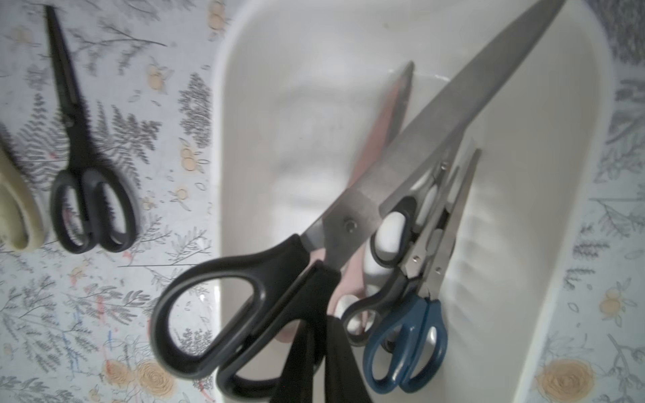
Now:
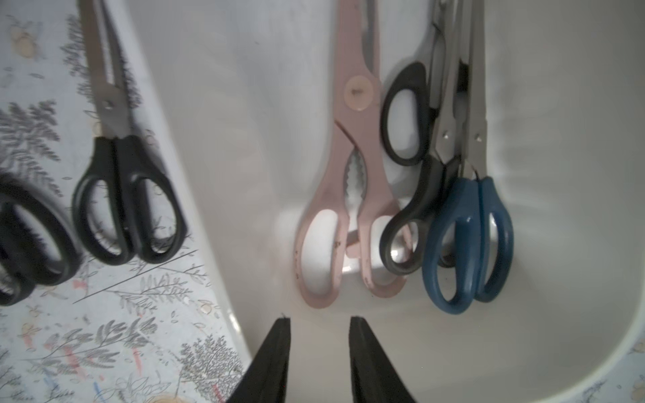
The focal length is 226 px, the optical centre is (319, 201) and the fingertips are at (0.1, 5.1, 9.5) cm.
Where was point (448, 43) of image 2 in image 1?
[440, 194]
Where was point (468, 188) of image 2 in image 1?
[418, 304]
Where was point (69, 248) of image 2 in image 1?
[133, 228]
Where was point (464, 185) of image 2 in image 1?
[416, 301]
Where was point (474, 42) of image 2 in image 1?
[458, 200]
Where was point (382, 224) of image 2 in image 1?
[348, 301]
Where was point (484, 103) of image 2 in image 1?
[452, 247]
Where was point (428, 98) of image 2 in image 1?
[414, 224]
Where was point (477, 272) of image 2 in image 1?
[405, 367]
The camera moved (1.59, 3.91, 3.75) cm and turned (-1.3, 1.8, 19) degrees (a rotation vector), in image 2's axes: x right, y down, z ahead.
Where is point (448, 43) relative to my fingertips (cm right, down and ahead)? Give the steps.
Match in image 1: (440, 194)
Lens distortion: small, but non-square pixels can throw off triangulation
Estimated depth: about 11.6 cm
Right of the camera: about 6.7 cm
Down from the camera: about -7.6 cm
Offset = (right, down, depth) - fingertips = (6.7, -7.6, 11.6) - (0.1, 5.1, 9.5) = (6.6, -12.7, 2.1) cm
Would the fingertips close on that exact spot? no
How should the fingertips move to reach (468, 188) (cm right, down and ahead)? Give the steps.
Match in image 1: (418, 304)
Lens distortion: small, but non-square pixels can throw off triangulation
Estimated depth: about 11.9 cm
Right of the camera = (x - centre x) * depth / focal length = (468 - 319) * 11.9 / 226 = 7.8 cm
Down from the camera = (y - centre y) * depth / focal length = (188 - 201) * 11.9 / 226 = -0.7 cm
Offset = (right, down, depth) - fingertips = (7.8, -0.7, 11.9) - (0.1, 5.1, 9.5) = (7.7, -5.8, 2.4) cm
Would the fingertips close on that exact spot? no
